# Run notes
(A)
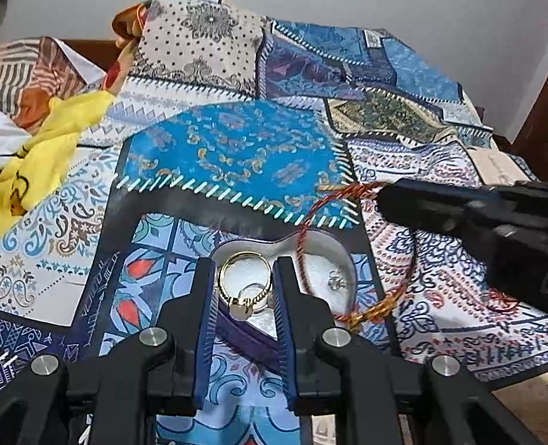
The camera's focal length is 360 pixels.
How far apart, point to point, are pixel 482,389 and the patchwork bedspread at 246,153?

31.8 cm

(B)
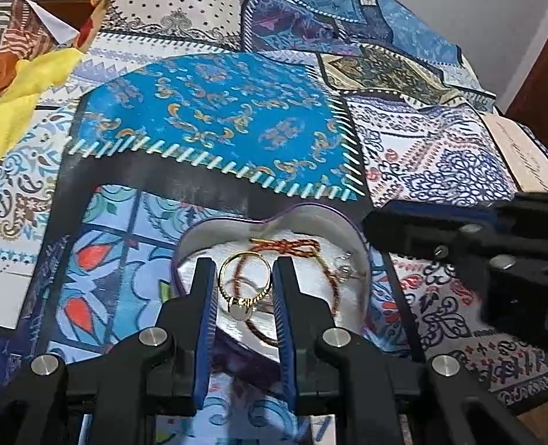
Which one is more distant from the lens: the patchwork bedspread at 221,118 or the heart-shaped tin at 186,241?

the patchwork bedspread

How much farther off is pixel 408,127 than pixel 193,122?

9.1 cm

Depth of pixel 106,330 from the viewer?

16.3 cm

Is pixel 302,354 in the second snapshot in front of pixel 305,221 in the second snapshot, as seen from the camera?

yes

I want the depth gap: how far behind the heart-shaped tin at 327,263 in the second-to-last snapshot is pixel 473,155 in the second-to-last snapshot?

20.3 cm

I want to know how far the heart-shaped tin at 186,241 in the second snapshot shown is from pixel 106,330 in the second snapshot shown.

6.4 cm

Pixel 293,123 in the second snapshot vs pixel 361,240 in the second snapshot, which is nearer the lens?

pixel 361,240 in the second snapshot

